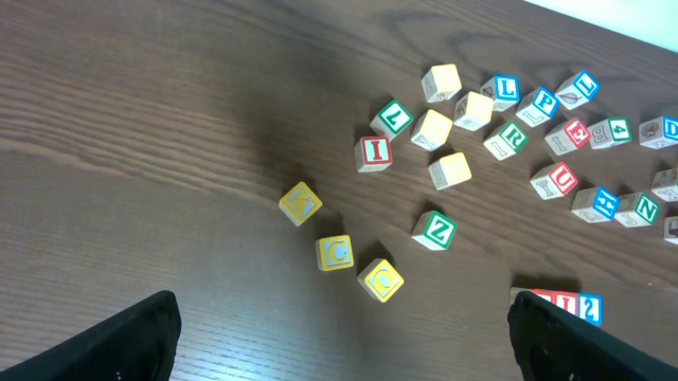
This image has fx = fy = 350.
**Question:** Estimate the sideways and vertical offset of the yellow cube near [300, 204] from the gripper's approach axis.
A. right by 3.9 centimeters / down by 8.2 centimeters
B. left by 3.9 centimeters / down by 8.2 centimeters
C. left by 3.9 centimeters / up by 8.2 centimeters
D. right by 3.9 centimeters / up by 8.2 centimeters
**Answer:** B

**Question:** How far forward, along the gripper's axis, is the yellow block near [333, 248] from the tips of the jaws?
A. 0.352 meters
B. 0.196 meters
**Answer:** B

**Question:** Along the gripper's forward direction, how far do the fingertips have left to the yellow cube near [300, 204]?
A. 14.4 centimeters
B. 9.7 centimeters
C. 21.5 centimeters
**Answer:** C

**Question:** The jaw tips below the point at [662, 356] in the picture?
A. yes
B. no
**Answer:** B

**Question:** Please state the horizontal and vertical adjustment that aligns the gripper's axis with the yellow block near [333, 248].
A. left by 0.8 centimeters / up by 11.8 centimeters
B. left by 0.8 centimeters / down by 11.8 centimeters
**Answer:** B

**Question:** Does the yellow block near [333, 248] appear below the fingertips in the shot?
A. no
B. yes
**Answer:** A

